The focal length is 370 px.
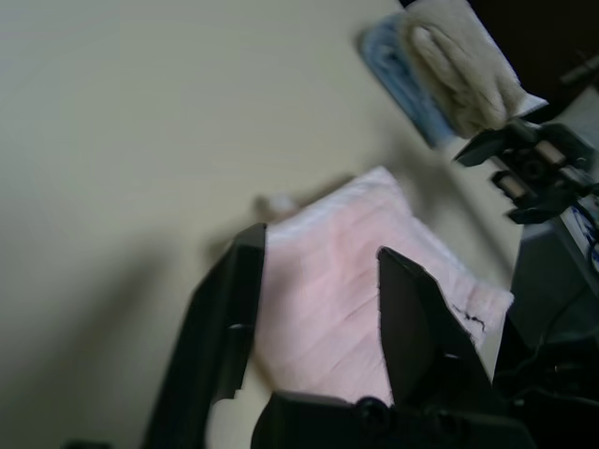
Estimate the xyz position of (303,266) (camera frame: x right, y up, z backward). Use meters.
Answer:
(0.003, -0.023, -0.218)

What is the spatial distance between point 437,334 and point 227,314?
0.048 metres

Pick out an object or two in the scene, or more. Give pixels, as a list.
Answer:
- blue cloth [404, 61]

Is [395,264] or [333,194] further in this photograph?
[333,194]

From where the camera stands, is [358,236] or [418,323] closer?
[418,323]

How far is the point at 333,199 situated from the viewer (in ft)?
0.854

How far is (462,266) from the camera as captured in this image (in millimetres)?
358

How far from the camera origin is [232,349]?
84mm

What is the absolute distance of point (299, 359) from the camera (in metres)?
0.194

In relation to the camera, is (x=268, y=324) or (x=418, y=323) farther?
(x=268, y=324)

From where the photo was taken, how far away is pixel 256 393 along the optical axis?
179 millimetres

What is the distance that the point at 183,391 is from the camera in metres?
0.068

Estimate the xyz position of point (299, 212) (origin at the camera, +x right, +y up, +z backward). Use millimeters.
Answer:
(0, 9, -238)

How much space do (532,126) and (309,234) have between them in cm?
20.9

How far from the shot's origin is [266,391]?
0.599 feet

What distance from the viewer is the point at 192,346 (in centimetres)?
7.8

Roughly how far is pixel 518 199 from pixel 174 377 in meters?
0.312
